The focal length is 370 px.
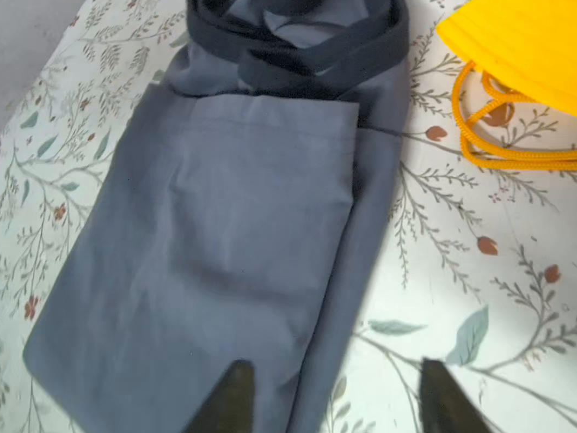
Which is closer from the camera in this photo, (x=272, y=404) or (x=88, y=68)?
(x=272, y=404)

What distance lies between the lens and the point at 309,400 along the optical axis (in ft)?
0.651

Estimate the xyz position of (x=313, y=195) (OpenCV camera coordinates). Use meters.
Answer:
(0.015, -0.011, 0.202)

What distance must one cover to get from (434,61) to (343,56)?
5.5cm

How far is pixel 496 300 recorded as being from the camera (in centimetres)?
15.9

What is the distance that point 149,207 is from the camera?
280 millimetres

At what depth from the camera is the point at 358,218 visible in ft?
0.649

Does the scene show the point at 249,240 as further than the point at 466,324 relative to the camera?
Yes

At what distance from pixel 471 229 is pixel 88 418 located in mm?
265

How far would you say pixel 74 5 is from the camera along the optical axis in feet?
1.719

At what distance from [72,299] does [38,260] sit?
0.086m

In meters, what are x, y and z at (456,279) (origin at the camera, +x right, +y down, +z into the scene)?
(0.082, 0.028, 0.171)

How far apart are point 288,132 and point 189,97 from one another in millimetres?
113

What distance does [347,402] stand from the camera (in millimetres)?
188

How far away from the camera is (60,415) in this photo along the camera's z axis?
0.962ft

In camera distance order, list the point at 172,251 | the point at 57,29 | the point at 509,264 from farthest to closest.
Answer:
the point at 57,29
the point at 172,251
the point at 509,264

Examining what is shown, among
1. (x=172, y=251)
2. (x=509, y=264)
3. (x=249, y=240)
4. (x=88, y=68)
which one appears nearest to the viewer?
(x=509, y=264)

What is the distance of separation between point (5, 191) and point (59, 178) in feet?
0.308

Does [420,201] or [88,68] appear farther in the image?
[88,68]

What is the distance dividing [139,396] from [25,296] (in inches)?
6.96

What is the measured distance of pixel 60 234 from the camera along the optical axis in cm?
35.6

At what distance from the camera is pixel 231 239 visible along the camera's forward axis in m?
0.231

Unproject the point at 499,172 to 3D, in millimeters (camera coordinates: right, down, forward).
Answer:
(106, -20, 168)
